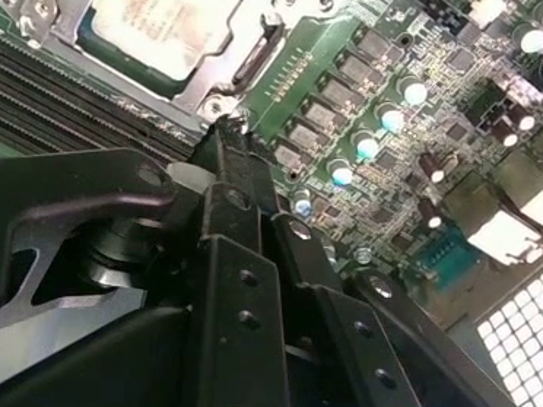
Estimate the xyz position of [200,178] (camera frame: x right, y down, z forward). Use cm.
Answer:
(-1.6, -0.6, 13.0)

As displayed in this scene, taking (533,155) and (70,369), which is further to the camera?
(533,155)

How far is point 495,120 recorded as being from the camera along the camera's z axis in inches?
8.61

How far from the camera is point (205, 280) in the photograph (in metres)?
0.088

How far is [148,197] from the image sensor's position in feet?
0.337

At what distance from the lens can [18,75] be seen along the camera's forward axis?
204mm

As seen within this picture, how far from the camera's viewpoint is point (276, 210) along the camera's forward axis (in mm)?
132

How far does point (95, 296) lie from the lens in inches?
4.14

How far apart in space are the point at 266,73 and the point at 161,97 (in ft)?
0.129

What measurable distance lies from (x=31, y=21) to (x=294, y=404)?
0.167 m

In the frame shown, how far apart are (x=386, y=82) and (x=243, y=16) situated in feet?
0.196

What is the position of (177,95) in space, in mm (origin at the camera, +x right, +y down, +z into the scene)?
(-34, -39, 207)

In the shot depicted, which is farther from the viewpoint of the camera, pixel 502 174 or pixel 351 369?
pixel 502 174

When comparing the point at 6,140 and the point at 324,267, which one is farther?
the point at 6,140

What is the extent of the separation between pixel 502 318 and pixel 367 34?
0.387 ft

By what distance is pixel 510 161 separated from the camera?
23.7 cm

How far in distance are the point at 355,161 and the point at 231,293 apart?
15.8 centimetres

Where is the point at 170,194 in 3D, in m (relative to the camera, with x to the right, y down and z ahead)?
(-0.019, -0.002, 0.108)

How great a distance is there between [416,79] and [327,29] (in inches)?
1.45

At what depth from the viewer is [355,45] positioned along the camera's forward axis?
0.680 feet

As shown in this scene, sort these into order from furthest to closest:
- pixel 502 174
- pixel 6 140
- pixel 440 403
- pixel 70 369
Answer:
1. pixel 502 174
2. pixel 6 140
3. pixel 440 403
4. pixel 70 369

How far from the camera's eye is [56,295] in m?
0.098

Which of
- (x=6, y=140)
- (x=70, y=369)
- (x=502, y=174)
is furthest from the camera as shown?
(x=502, y=174)
